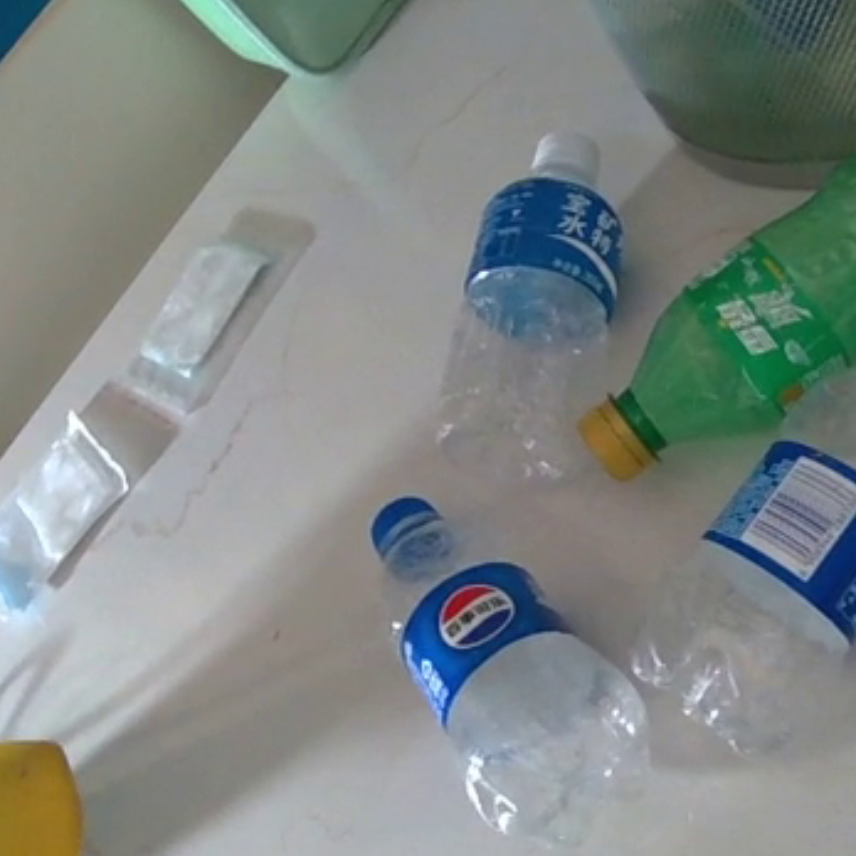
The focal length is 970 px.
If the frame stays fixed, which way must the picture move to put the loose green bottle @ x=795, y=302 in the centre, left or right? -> left
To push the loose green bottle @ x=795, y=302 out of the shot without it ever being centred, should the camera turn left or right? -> left
